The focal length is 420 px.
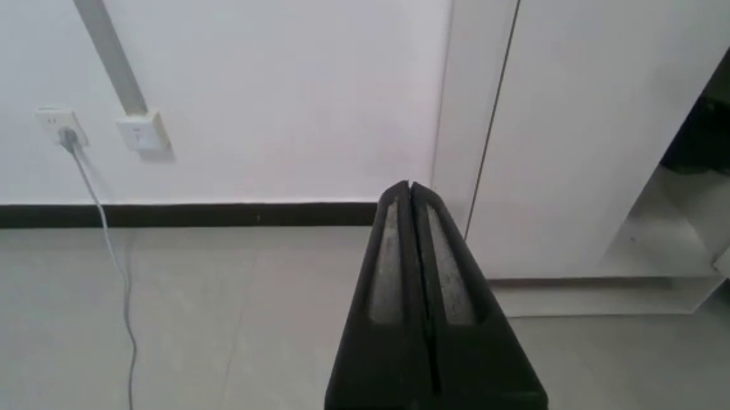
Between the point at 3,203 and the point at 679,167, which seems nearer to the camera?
the point at 679,167

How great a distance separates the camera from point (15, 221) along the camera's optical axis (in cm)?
99.7

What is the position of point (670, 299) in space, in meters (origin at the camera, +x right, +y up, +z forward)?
(0.667, -0.207, 0.875)

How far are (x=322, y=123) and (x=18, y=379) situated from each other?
0.755m

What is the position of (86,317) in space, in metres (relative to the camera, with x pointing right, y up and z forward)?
(-0.581, -0.234, 0.860)

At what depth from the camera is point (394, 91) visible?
0.810 m

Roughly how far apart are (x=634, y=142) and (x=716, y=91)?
388mm

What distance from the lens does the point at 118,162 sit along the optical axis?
907mm

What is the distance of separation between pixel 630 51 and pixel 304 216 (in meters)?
0.729

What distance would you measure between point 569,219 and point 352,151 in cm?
45.4

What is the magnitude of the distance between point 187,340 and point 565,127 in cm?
78.0

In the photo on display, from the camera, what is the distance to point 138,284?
0.915 metres

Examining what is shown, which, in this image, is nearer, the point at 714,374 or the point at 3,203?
the point at 714,374

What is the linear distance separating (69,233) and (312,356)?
68.4cm

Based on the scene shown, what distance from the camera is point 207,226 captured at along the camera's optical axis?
1.018 metres

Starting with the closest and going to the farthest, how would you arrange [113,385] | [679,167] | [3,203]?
[679,167]
[113,385]
[3,203]

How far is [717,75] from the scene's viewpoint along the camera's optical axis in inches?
30.08

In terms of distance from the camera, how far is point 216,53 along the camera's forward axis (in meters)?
0.756

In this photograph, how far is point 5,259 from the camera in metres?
0.957

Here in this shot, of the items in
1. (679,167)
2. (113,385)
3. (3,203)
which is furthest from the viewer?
(3,203)

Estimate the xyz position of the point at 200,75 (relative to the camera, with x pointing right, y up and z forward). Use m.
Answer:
(-0.309, 0.241, 0.783)

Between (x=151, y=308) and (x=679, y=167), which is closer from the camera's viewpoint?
(x=679, y=167)

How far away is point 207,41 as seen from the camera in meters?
0.743
